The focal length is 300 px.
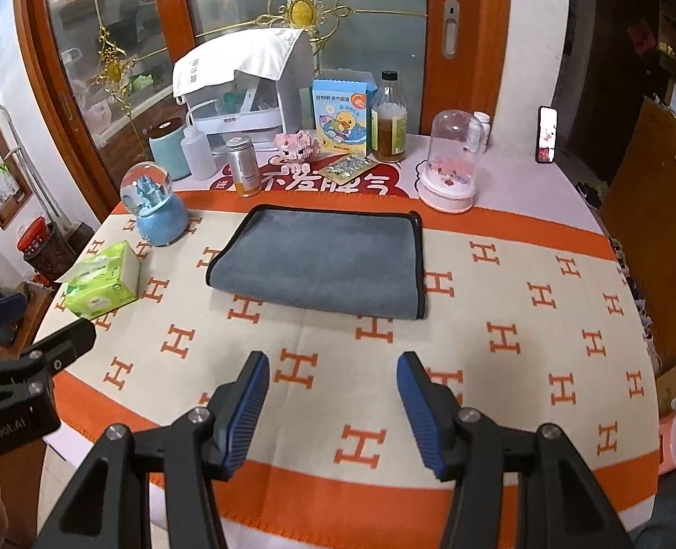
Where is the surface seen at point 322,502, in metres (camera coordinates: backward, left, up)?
(-0.234, 0.015, -0.230)

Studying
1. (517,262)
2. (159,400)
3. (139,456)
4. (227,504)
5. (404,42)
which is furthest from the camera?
(404,42)

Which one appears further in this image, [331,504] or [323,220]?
[323,220]

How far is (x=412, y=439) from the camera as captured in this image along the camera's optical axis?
27.3 cm

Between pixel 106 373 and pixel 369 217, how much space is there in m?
0.482

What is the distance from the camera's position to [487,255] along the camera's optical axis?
42.6 cm

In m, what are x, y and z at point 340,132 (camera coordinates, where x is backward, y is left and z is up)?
(-0.594, -0.006, 0.311)

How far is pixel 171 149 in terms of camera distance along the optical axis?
0.555 m

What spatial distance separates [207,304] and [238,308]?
0.172 ft

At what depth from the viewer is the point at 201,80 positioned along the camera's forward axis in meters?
0.488

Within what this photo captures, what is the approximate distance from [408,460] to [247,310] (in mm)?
274

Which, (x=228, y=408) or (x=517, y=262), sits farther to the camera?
(x=517, y=262)

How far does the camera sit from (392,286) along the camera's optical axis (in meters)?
0.372

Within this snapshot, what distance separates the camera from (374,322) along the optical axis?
0.366 m

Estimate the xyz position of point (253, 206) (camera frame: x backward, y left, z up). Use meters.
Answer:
(-0.523, 0.156, 0.127)

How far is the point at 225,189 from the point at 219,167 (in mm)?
115

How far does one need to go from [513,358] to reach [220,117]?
0.726 meters

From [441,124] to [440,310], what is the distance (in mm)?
285

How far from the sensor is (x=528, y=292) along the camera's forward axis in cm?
37.8

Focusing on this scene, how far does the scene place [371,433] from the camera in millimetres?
280

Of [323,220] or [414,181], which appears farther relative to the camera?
[414,181]

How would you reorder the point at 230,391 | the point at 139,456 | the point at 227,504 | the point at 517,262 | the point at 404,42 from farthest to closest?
the point at 404,42, the point at 517,262, the point at 227,504, the point at 230,391, the point at 139,456

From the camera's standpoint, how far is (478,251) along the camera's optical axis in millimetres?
430
